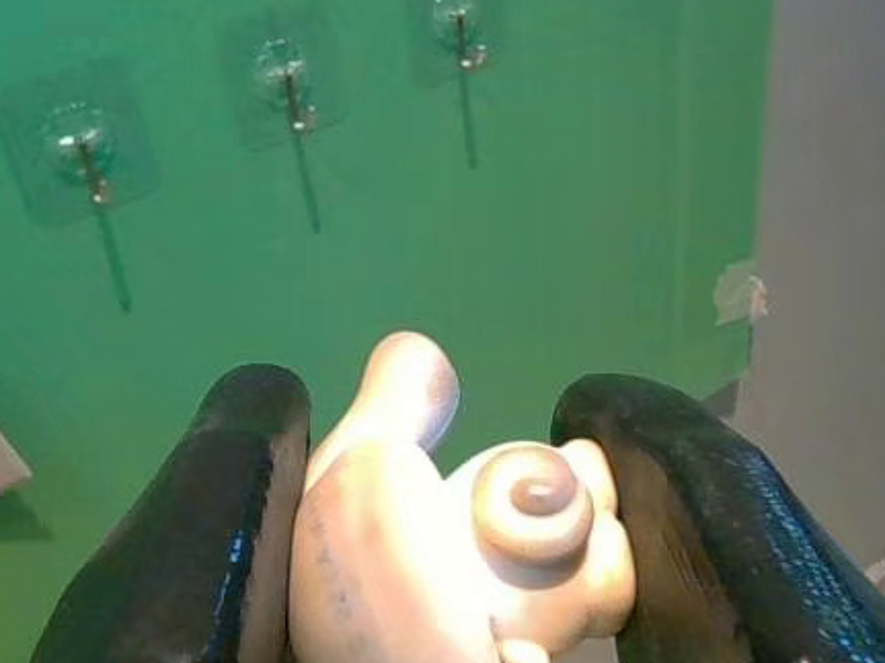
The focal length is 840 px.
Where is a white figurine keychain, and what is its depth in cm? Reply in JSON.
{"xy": [434, 583], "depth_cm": 7.2}
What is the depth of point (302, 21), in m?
0.342
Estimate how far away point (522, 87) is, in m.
0.416
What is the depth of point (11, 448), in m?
0.322
